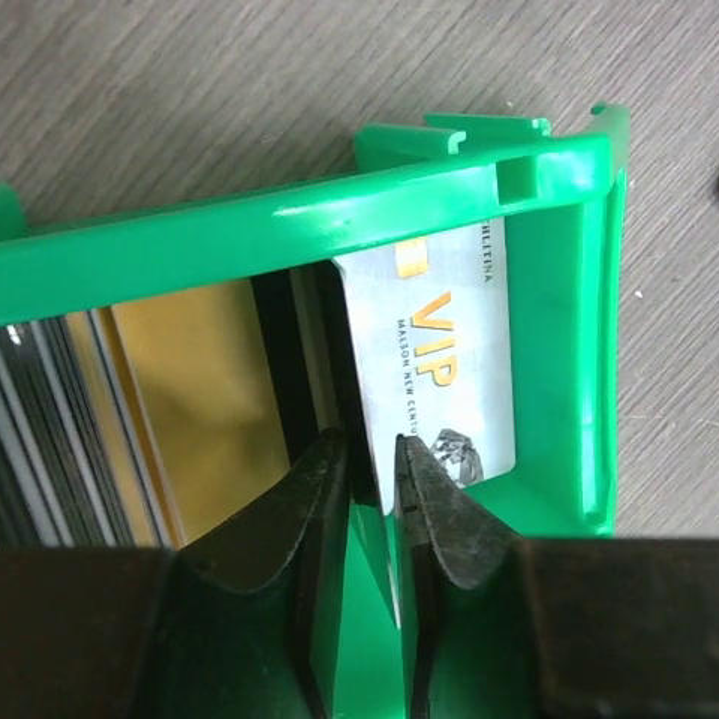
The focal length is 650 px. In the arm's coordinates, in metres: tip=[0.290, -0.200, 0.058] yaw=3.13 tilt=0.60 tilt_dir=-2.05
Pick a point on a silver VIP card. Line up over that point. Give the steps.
Silver VIP card: pixel (424, 285)
Where the gripper would land: (362, 433)
Offset right in the picture ~ 0.021 m
Offset up in the picture ~ 0.031 m
Picture right, in the arm's axes = (cos(yaw), sin(yaw)) = (cos(3.13), sin(3.13)) = (-1.000, 0.012)
Picture up, in the arm's axes = (-sin(yaw), cos(yaw)) = (-0.012, -1.000)
Move = offset right * picture right + offset up * picture up = 0.021 * (-1.000, 0.012) + 0.031 * (-0.012, -1.000) = (-0.021, -0.031) m
Target = tip + move = (0.290, -0.200) + (-0.021, -0.031) = (0.269, -0.231) m
Length of the move = sqrt((-0.021)**2 + (-0.031)**2) = 0.037 m
Lined up before the move (within 0.02 m)? 0.037 >= 0.02, so no
